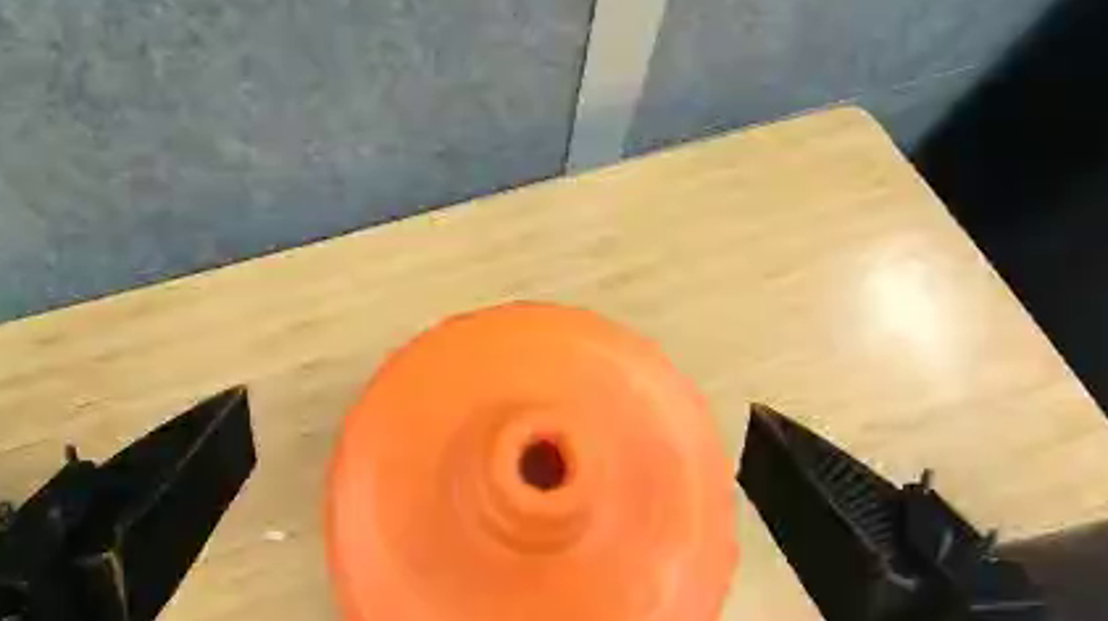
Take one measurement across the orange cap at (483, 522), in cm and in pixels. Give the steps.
Actual size ≈ 6.3 cm
Edges: (327, 522), (732, 522)
Apparent size = 732 − 327 = 405 px
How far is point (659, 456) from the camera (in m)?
0.097
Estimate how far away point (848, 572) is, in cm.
12.8
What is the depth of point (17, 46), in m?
0.237
